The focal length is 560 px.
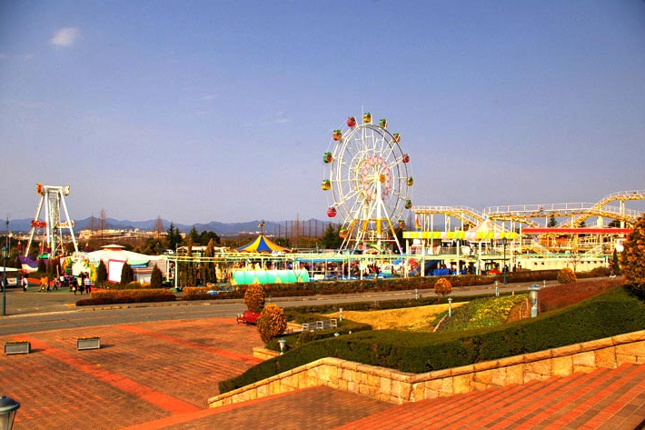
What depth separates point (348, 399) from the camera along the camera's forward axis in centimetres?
1023

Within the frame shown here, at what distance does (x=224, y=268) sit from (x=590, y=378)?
39716mm

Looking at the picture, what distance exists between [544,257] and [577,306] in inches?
1918

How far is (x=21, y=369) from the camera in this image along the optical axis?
16.0 m

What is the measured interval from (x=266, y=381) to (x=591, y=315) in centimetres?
674

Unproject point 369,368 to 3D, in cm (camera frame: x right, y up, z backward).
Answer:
(86, -282, -1026)

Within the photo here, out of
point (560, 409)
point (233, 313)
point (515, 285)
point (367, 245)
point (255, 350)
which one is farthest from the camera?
point (367, 245)

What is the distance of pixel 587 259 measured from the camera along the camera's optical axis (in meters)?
53.4

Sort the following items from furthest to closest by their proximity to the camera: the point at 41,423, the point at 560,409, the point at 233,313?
the point at 233,313 > the point at 41,423 > the point at 560,409

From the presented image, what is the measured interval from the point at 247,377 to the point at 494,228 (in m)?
43.8

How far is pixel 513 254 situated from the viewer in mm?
55054

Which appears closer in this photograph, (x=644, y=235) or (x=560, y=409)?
(x=560, y=409)

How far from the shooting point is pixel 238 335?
71.3 ft

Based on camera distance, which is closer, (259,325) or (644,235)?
(644,235)

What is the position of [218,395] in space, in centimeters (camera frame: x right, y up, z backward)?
(-243, -423, -1309)

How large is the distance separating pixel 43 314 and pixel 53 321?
296 cm

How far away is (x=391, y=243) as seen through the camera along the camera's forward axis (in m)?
69.5

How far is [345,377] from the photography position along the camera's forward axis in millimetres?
10835

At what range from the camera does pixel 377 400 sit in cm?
996

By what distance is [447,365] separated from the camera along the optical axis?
379 inches

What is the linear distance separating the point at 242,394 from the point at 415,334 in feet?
14.0

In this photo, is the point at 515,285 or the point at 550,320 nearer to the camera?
the point at 550,320

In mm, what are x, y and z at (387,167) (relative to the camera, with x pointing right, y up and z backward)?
(6501, 4720, -56095)
